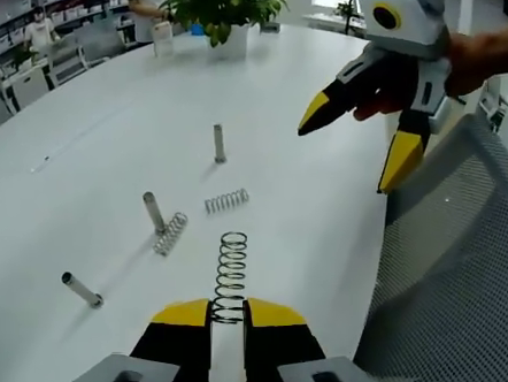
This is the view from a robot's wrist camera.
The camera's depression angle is 46 deg.
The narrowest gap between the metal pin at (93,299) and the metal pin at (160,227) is 95 mm.
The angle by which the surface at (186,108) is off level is 0 deg.
